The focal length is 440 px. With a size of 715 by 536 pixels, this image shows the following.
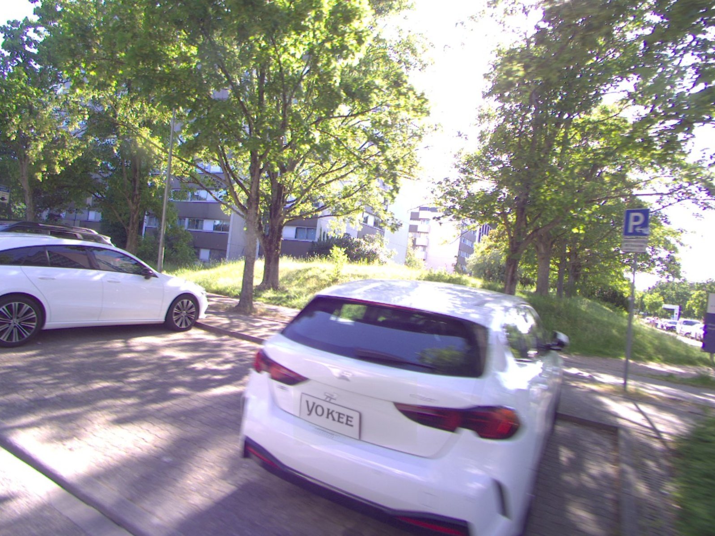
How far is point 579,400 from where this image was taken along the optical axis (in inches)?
244

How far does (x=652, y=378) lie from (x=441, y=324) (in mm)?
9570

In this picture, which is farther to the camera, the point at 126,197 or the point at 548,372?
the point at 126,197

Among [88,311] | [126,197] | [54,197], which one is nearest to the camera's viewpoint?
[88,311]

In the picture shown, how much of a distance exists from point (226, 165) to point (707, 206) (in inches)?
642

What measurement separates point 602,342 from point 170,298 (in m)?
12.5

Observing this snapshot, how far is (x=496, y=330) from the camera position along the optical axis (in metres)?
2.50

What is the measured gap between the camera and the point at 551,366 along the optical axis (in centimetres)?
345

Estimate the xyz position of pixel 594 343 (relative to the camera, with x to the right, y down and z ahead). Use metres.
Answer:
(7.17, 2.20, 13.70)

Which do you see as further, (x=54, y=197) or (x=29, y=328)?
(x=54, y=197)

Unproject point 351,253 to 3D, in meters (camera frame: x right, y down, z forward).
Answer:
(-0.56, -1.22, 38.72)

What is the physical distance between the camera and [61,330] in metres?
6.46

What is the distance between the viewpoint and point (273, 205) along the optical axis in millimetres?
17147

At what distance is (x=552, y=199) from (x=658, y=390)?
5143 millimetres

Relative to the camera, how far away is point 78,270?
622cm

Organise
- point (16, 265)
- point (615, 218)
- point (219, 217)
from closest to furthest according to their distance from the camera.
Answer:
point (16, 265) < point (615, 218) < point (219, 217)

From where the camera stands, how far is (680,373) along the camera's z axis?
1167 cm

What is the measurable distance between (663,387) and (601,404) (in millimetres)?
3641

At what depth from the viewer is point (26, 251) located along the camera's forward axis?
5.68 m

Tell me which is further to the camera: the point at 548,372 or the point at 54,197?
the point at 54,197

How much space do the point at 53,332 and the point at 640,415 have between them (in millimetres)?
8423

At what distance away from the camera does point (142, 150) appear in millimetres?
21370

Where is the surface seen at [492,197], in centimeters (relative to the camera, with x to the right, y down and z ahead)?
(385, -194, 1293)
